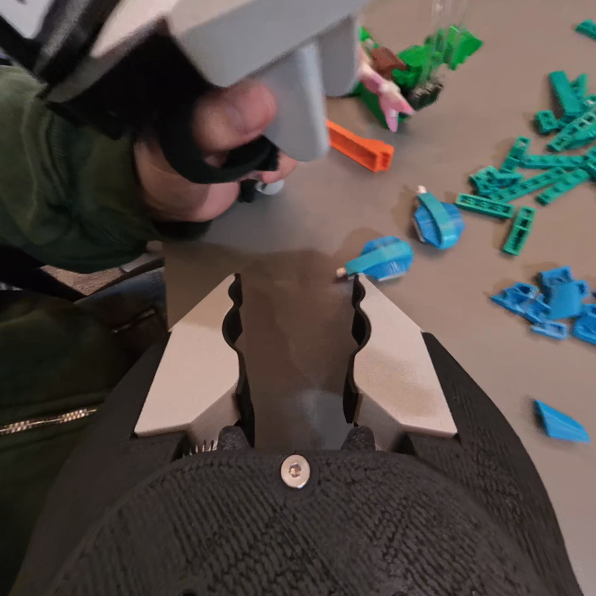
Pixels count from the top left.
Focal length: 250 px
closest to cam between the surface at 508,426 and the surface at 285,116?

surface at 508,426

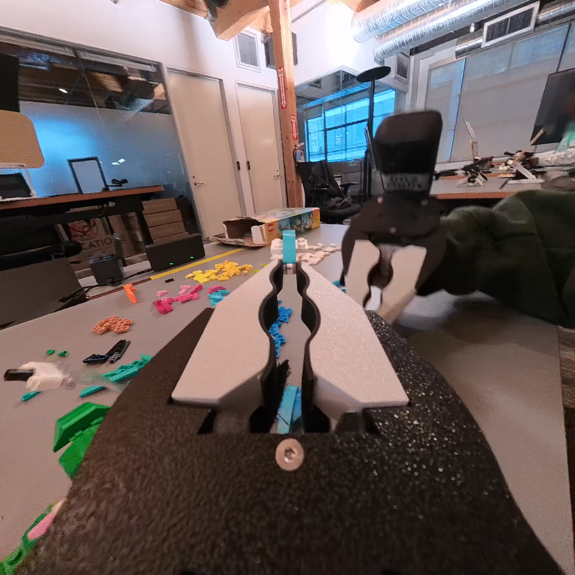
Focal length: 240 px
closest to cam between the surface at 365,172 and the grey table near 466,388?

grey table near 466,388

